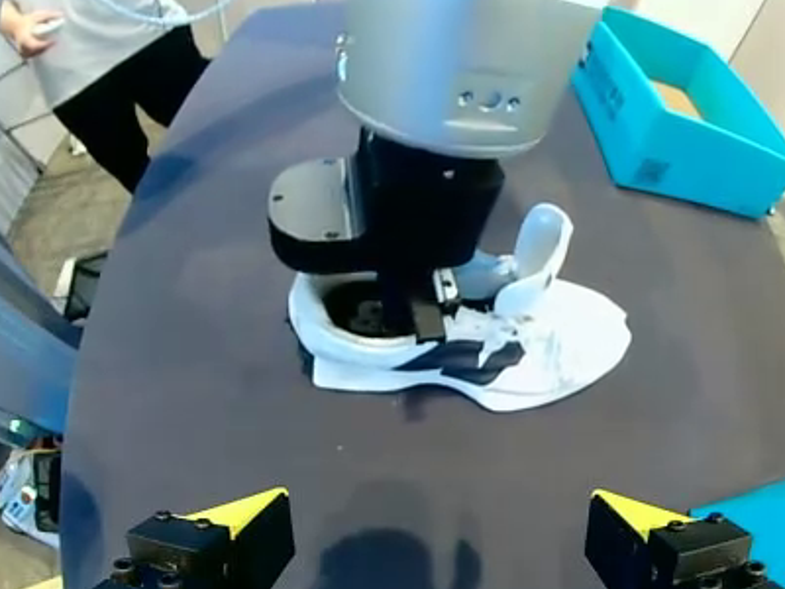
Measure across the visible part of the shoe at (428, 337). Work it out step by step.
True size ≈ 25.8 cm
Endpoints: (311, 372), (591, 290)
Size in pixels = sqrt((591 - 311)^2 + (372 - 290)^2) = 292 px
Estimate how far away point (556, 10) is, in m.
0.095
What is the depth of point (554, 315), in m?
0.331
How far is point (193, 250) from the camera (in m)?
0.388
